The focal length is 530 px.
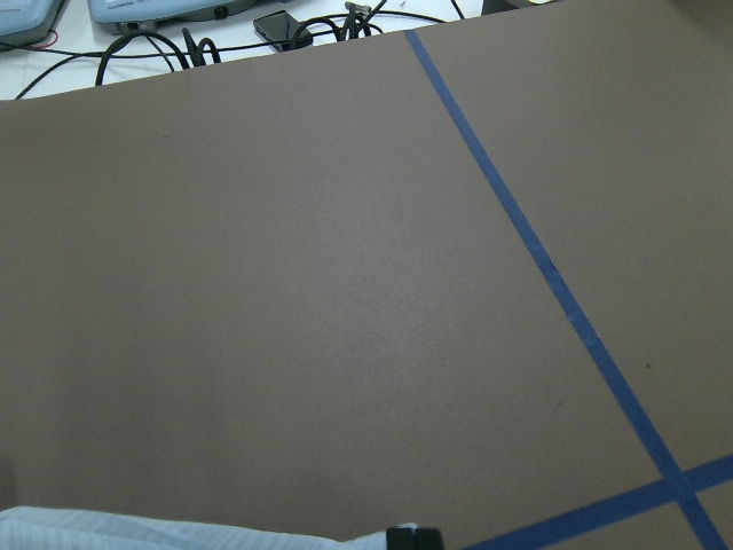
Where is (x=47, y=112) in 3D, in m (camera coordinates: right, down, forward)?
(-0.250, -0.125, 0.412)

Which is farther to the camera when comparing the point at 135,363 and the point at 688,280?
the point at 688,280

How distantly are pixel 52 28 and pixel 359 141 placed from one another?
0.532m

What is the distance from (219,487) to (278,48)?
1.752ft

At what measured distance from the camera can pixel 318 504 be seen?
0.243 metres

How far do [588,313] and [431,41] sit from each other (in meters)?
0.282

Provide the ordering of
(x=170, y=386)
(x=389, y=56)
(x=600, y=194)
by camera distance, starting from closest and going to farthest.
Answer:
(x=170, y=386)
(x=600, y=194)
(x=389, y=56)

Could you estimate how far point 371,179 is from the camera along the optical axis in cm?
36.4

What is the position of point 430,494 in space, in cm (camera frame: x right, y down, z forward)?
(2.9, 10.2, 24.5)

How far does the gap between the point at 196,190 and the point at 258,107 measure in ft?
0.309

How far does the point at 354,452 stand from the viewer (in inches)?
10.12

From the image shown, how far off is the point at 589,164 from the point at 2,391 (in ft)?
1.260

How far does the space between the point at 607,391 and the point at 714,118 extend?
0.253 m

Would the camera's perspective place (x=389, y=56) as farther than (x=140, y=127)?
Yes

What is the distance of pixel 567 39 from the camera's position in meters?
0.457

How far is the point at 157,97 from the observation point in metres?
0.420

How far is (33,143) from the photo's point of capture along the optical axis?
1.283ft

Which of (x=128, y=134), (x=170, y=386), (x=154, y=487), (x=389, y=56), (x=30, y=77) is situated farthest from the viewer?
(x=30, y=77)

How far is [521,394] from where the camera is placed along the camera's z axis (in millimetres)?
273

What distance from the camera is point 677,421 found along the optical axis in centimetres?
26.3

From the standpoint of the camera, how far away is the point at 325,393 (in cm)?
27.5

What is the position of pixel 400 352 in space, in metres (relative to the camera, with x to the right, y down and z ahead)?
(0.018, 0.043, 0.288)

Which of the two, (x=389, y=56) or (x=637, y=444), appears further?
(x=389, y=56)
